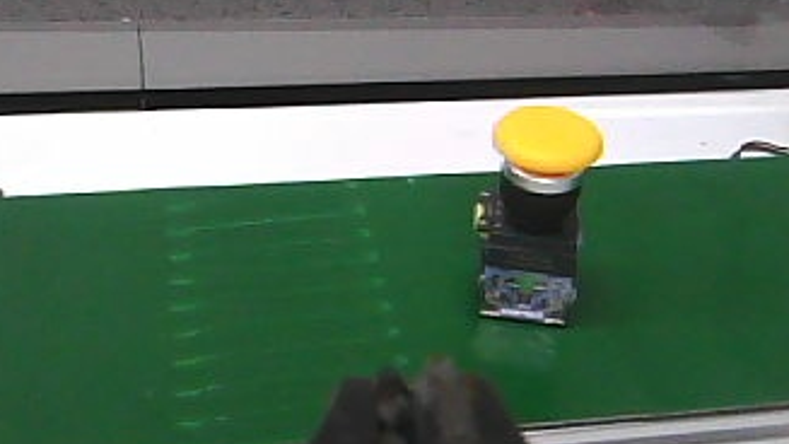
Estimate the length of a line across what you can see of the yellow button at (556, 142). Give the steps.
Actual size: about 3.8 cm
Endpoints: (495, 142), (602, 142)
Size in pixels = 602 - 495 = 107 px
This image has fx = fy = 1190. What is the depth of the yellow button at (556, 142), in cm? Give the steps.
Depth = focal length * actual size / size in pixels = 1190 * 3.8 / 107 = 42.3 cm
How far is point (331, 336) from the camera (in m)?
0.428
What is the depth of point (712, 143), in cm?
68.3
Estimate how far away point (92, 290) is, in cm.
43.7
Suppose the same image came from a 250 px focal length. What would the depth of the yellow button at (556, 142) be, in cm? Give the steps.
Depth = focal length * actual size / size in pixels = 250 * 3.8 / 107 = 8.9 cm
